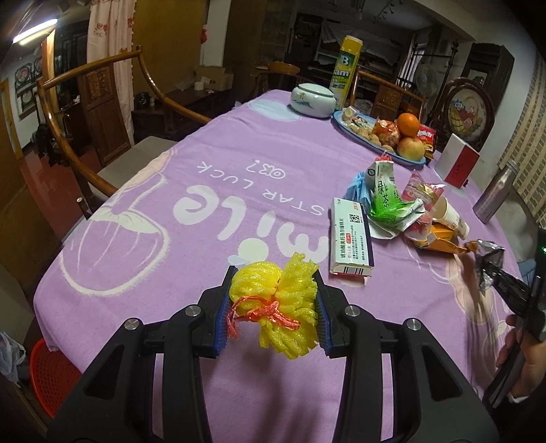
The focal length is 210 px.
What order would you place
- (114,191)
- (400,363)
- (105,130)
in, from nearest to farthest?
(400,363) < (114,191) < (105,130)

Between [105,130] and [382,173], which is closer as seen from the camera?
[382,173]

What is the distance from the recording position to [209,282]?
0.602 feet

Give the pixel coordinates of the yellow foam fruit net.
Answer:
[277,303]

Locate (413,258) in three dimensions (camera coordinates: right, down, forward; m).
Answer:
(0.198, 0.057, 0.247)

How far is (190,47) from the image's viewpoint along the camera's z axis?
158.4 centimetres

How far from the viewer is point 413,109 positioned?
216.3cm

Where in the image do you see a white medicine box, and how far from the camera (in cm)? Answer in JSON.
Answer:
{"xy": [349, 241], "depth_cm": 21.9}

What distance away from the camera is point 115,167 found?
66.5 centimetres

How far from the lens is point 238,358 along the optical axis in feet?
0.462

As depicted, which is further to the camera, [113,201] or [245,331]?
[113,201]

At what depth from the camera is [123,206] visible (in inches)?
8.33

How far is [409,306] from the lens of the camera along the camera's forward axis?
0.193m

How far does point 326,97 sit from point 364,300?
0.550 metres

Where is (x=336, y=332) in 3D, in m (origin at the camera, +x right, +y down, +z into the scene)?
(0.023, 0.042, 0.066)

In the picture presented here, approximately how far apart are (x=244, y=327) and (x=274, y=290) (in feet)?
0.273

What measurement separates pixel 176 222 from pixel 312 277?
0.177m

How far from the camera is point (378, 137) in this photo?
0.503 meters

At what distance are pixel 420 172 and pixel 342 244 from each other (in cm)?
44.4
